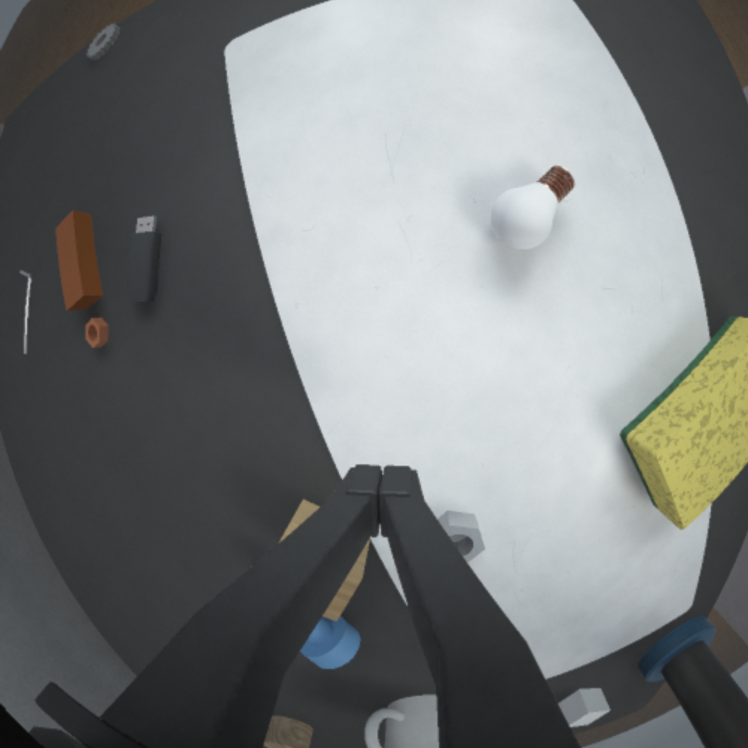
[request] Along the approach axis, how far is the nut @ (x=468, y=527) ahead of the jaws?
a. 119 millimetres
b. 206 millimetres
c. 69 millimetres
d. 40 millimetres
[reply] d.
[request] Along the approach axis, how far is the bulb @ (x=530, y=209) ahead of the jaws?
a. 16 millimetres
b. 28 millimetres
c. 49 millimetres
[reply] b.
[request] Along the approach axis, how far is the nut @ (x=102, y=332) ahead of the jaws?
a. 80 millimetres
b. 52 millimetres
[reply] b.
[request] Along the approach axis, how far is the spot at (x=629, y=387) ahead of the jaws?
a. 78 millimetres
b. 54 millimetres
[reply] b.
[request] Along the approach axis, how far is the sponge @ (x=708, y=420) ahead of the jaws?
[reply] 21 millimetres
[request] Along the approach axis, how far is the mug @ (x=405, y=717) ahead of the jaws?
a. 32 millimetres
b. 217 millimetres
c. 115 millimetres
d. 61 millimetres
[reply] a.
